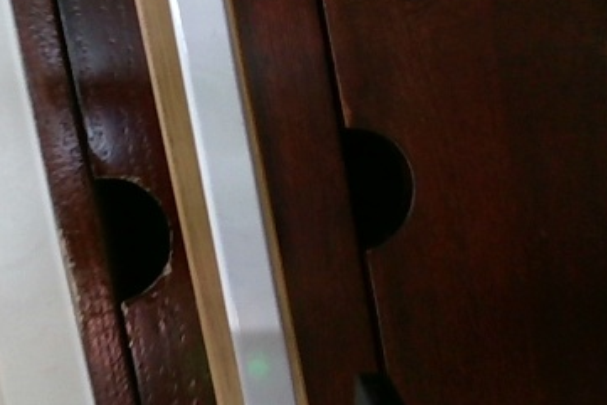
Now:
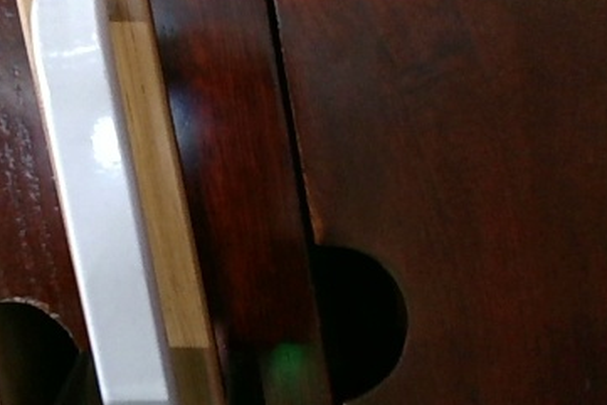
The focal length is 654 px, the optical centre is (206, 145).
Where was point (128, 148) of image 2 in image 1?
[227, 34]
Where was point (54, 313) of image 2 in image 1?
[147, 187]
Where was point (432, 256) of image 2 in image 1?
[429, 137]
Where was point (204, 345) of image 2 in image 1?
[265, 201]
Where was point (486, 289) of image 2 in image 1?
[468, 162]
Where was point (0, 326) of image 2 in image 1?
[100, 199]
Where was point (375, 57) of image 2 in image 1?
out of view
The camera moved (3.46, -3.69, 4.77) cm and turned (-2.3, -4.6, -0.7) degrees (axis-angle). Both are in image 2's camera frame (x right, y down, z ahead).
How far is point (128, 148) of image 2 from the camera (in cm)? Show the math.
In image 1: (227, 34)
Lens distortion: small
With the camera's turn undone = (227, 34) rotated by (2.3, 4.6, 0.7) degrees = (282, 7)
Shift in x = 282 - 128 = 154 px
Pixels from centre = 282 - 206 = 76 px
Depth = (focal length × move right - pixels from centre × move ahead) / shift = (654 × 3.46 - 76 × 4.77) / 154 = (2262.84 - 362.52) / 154 = 1900.32 / 154 = 12.3 cm
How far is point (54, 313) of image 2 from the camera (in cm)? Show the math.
In image 1: (147, 187)
Lens distortion: small
With the camera's turn undone = (147, 187) rotated by (2.3, 4.6, 0.7) degrees = (199, 160)
Shift in y = 160 - 313 = -153 px
Pixels from centre = 160 - 145 = 15 px
Depth = (focal length × move down - pixels from centre × move ahead) / shift = (654 × (-3.69) - 15 × 4.77) / (-153) = (-2413.26 - 71.55) / (-153) = -2484.81 / (-153) = 16.2 cm
